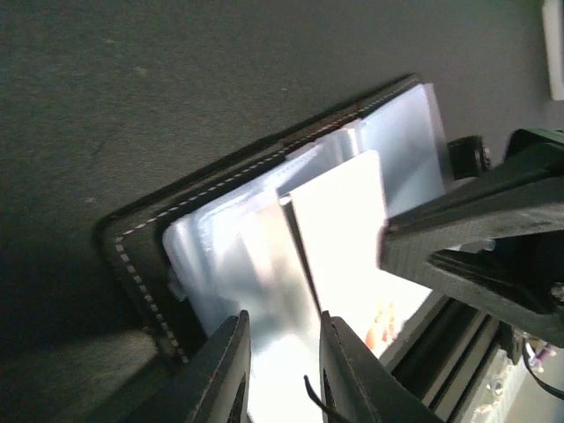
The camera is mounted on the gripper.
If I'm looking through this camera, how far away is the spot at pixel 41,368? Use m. 0.073
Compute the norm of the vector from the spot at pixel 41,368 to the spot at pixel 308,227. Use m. 0.080
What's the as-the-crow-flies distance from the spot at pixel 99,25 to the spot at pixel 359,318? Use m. 0.125
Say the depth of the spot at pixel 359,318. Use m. 0.136
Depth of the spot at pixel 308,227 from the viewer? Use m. 0.117
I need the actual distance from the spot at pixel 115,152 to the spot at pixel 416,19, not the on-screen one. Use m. 0.156
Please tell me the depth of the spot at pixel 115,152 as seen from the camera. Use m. 0.080
